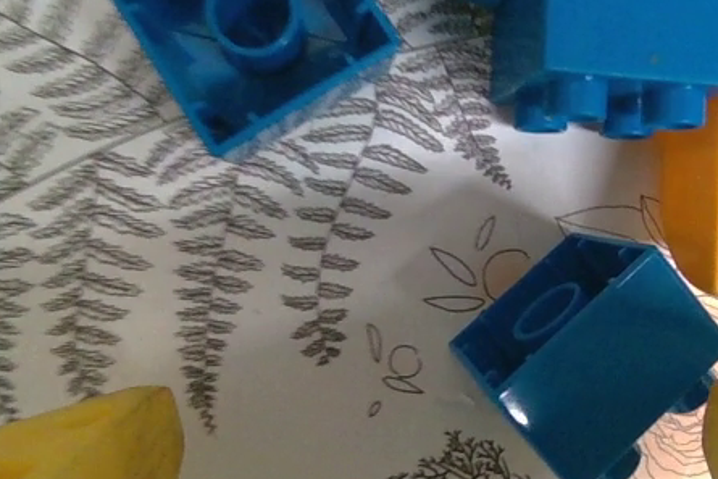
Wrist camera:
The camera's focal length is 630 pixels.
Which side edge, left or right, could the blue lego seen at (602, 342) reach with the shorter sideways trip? Right
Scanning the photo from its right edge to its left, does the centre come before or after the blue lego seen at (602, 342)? After
